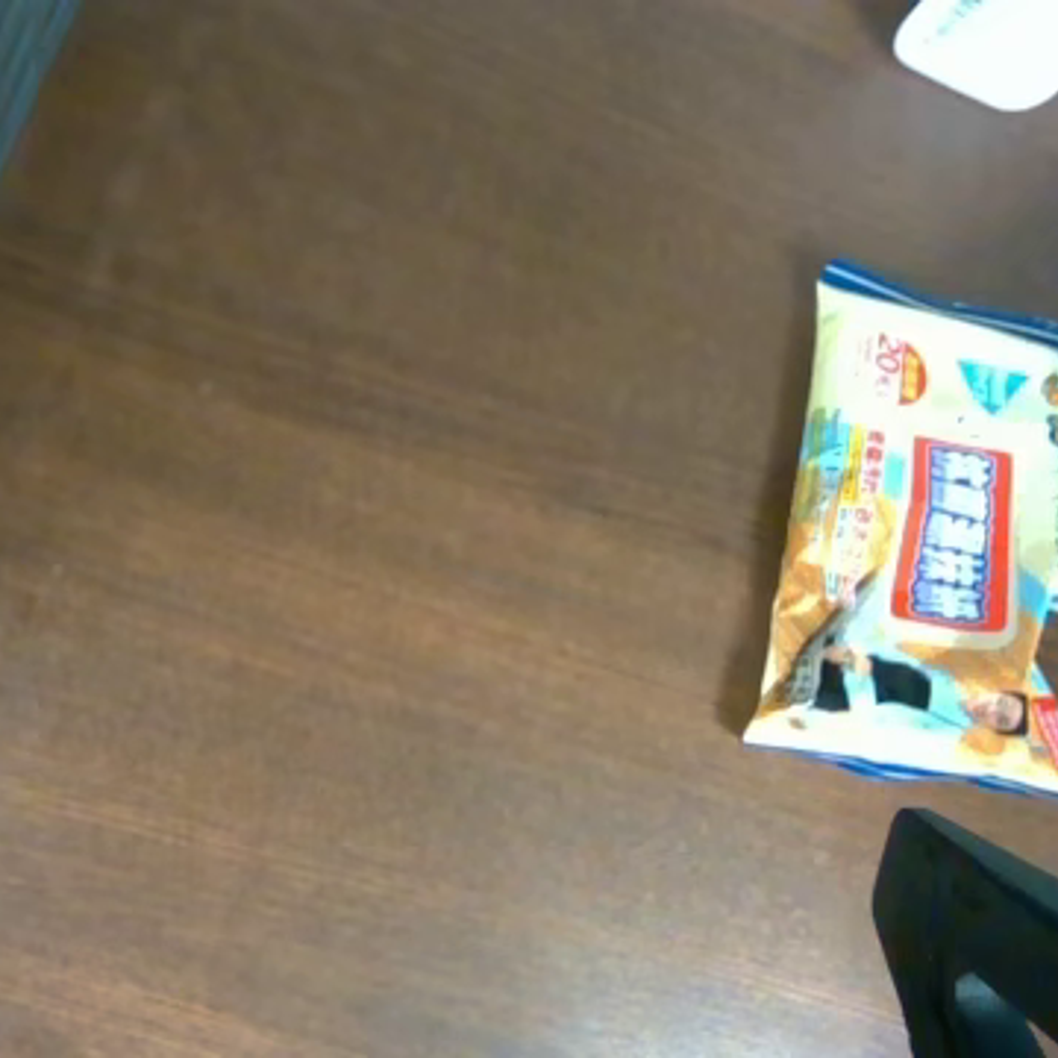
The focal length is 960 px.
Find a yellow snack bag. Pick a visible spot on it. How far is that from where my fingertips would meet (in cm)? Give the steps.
Where the fingertips would meet: at (405, 869), depth ≈ 9.5 cm
Yellow snack bag: at (906, 692), depth ≈ 38.2 cm
Ahead = object depth − fingertip depth = 38.2 − 9.5 = 28.7 cm
Right of the fingertips ≈ 19.8 cm
Down from the fingertips ≈ 3.1 cm
Distance = √(ahead² + right² + down²) = √(28.7² + 19.8² + 3.1²) = 35.0 cm
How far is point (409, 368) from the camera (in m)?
0.40
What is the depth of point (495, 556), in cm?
39.2
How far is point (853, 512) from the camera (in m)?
0.40
